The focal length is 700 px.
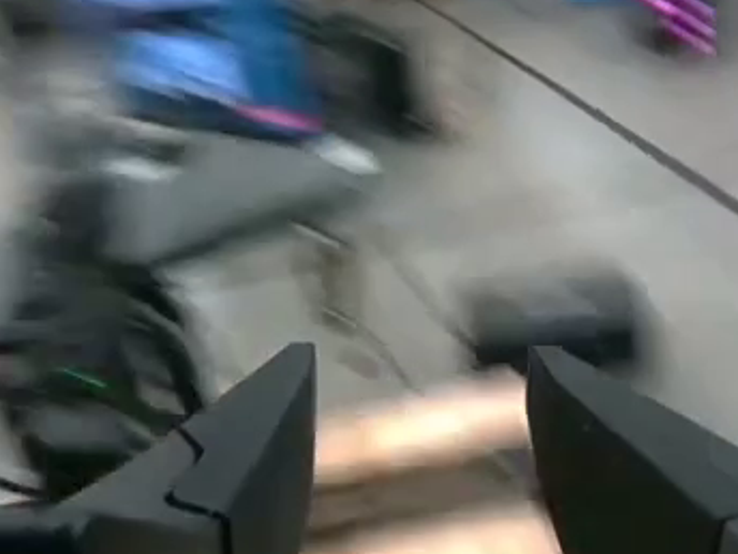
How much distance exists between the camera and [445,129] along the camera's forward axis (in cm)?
420.3

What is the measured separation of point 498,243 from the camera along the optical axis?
294.9 cm

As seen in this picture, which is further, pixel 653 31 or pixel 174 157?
pixel 653 31

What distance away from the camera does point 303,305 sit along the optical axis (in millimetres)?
2795

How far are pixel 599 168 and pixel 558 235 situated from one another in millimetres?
683

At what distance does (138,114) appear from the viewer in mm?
1354

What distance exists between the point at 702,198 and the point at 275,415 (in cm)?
324.9

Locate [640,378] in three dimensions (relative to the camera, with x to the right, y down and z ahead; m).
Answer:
(0.811, 0.303, 2.095)

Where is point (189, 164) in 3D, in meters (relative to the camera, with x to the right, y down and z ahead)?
(-0.370, -0.233, 1.417)

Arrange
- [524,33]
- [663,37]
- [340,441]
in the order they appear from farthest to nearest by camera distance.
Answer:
[524,33], [663,37], [340,441]

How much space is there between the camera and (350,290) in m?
1.758

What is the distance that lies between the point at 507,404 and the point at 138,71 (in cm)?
89.3

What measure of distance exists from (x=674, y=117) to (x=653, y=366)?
84.82 inches

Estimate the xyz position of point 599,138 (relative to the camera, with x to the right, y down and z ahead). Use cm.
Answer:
(123.8, -74.7, 372.1)

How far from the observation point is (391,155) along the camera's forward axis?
4070 mm

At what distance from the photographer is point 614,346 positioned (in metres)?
2.036

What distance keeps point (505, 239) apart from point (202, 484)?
2.980 meters

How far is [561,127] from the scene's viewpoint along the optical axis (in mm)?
3944

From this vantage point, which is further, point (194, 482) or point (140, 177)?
point (140, 177)

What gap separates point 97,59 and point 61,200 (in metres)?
0.878

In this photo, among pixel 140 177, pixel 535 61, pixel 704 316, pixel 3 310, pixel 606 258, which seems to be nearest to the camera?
pixel 3 310

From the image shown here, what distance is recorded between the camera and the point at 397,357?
239.9 centimetres

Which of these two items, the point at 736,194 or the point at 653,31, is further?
the point at 653,31
